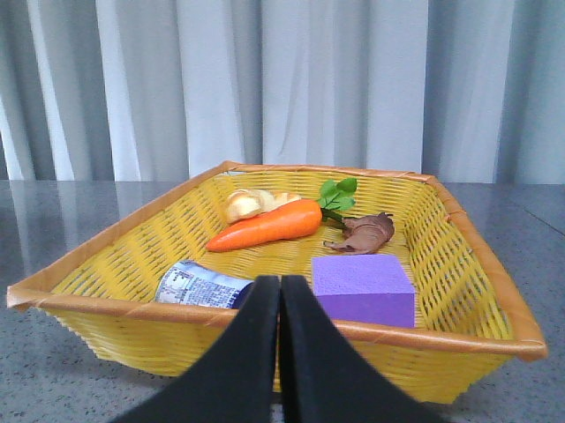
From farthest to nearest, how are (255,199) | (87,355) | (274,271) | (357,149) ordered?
(357,149) > (255,199) > (274,271) > (87,355)

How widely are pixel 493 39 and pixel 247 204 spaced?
0.49 metres

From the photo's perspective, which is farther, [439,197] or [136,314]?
[439,197]

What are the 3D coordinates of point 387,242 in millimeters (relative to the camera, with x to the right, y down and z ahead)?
(119, 46, 482)

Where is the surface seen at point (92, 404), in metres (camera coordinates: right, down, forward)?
(-0.114, 0.124, 0.267)

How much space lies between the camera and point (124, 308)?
0.743 ft

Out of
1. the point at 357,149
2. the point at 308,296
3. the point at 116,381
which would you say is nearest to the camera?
the point at 308,296

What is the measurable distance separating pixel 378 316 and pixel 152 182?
59.0 cm

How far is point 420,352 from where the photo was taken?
217 mm

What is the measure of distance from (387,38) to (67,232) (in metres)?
0.54

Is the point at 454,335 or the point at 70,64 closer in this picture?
the point at 454,335

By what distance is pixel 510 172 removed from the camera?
78.4cm

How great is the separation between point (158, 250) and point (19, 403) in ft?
0.49

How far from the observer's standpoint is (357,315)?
0.26 meters

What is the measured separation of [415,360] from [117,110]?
2.246 ft

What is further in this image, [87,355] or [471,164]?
[471,164]

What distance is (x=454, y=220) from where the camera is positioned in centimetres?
40.3

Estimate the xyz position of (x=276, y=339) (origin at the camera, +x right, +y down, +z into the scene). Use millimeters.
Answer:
(-1, 28, 88)

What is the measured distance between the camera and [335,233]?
1.694 ft

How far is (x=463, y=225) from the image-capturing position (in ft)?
1.26

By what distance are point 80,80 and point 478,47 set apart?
2.174ft

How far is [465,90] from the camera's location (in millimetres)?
707

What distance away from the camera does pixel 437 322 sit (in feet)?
1.05
